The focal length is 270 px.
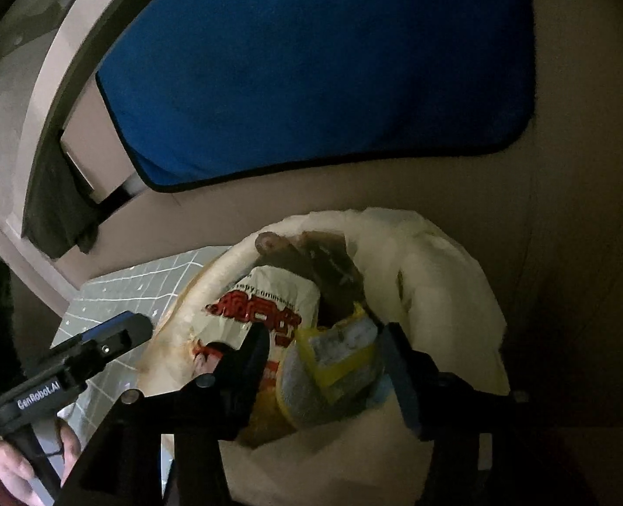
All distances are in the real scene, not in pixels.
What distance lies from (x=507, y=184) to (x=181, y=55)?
279 mm

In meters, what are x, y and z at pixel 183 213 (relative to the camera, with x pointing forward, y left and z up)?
(0.292, 0.151, 0.047)

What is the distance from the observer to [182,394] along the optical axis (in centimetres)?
7.0

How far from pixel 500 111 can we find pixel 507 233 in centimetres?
12.5

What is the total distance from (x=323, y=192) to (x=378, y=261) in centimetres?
8.4

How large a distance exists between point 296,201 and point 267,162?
4.8 cm

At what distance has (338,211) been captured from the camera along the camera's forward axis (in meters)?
0.234

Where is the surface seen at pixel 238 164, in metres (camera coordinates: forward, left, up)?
(0.219, 0.063, 0.076)

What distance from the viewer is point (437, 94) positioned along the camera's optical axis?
138mm

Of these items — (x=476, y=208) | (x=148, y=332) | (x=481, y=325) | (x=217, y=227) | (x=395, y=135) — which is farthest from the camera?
(x=217, y=227)

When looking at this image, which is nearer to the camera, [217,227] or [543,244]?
[543,244]

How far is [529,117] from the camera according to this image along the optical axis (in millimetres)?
125

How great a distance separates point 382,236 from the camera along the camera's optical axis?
0.595 ft

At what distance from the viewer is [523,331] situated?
1.037 feet

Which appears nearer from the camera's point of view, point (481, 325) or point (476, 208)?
point (481, 325)

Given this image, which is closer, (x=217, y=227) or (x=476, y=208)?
(x=476, y=208)

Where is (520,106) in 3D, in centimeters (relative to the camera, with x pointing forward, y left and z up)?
(12.1, -14.0, 10.2)

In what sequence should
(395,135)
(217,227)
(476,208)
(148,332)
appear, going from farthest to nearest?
(217,227), (476,208), (395,135), (148,332)

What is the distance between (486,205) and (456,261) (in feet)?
0.278

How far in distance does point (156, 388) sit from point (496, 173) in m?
0.314

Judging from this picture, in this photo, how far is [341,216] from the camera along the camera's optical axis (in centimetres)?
22.8

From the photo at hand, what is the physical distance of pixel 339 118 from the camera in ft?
0.561

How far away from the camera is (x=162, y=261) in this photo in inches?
14.59
